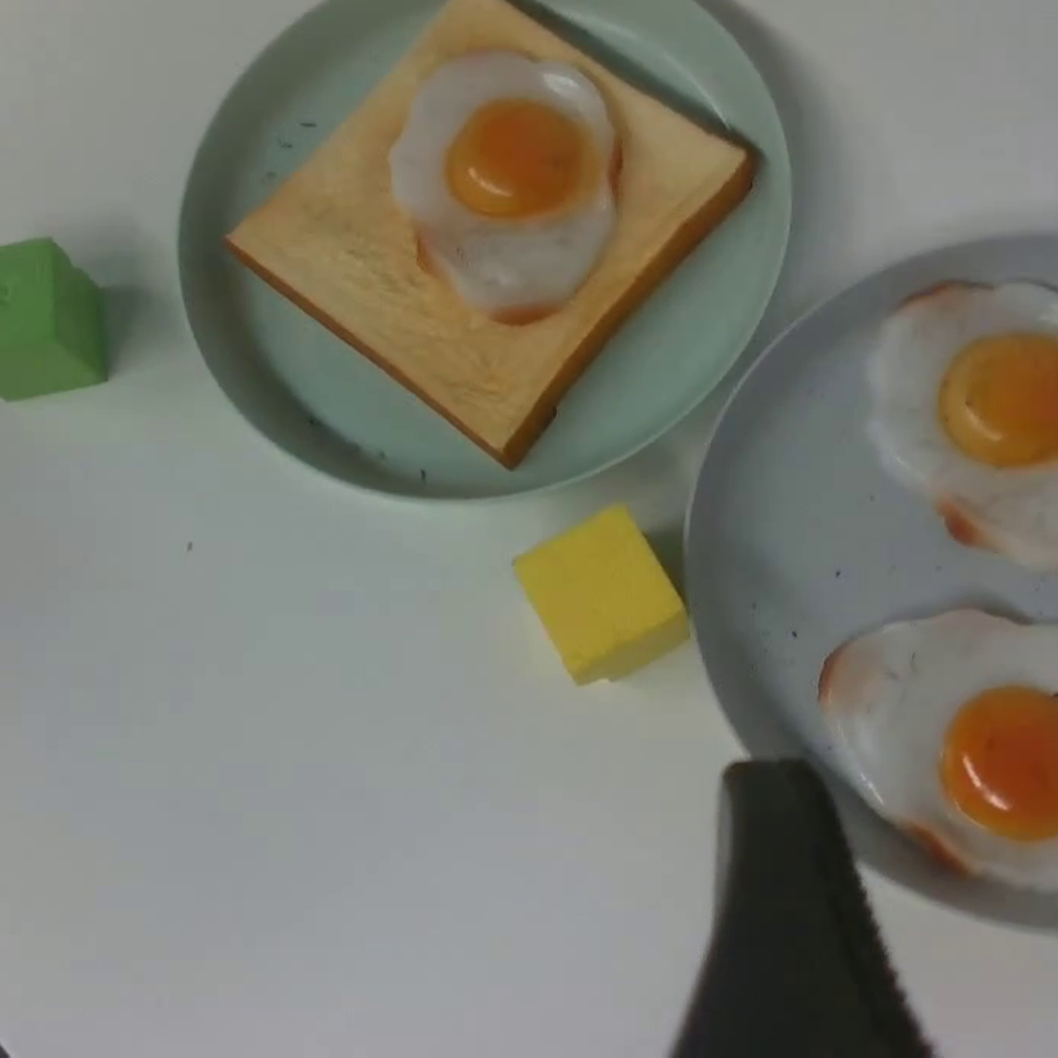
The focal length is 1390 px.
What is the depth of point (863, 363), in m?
0.401
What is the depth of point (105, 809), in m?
0.410
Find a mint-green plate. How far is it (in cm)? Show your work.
Location: (317, 399)
Edge pixels: (178, 232), (790, 219)
Size in the image = √((790 - 178)² + (232 - 219)²) = 612 px
Real size ≈ 18.9 cm
Depth = focal length × real size / size in the image = 1390 × 18.9 / 612 = 42.9 cm
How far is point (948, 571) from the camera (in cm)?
38.3
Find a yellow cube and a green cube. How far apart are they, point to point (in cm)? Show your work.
Yellow cube: pixel (597, 586), depth ≈ 36.8 cm
Green cube: pixel (23, 302), depth ≈ 42.4 cm
Difference in the image plane ≈ 18.9 cm
Depth difference = 42.4 - 36.8 = 5.6 cm
Straight-line distance = √(difference in the image plane² + depth difference²) = √(18.9² + 5.6²) = 19.7 cm
